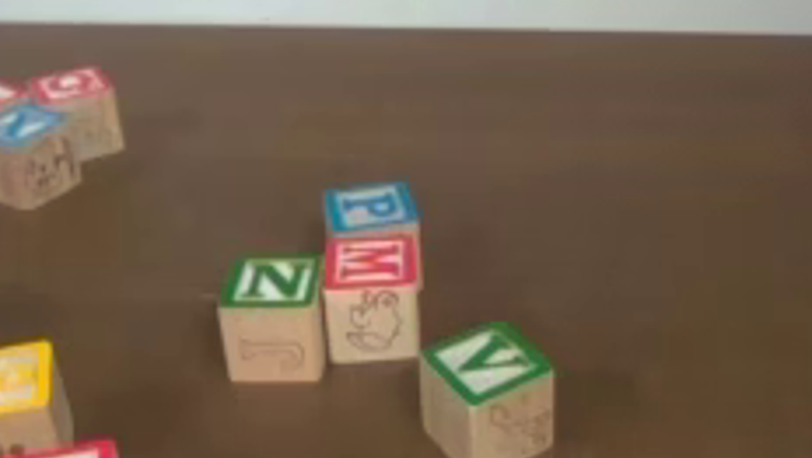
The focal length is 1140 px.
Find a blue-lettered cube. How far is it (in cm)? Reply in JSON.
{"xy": [26, 166], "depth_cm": 45.6}
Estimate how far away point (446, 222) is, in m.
0.458
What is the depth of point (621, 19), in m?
0.623
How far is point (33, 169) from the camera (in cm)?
46.0
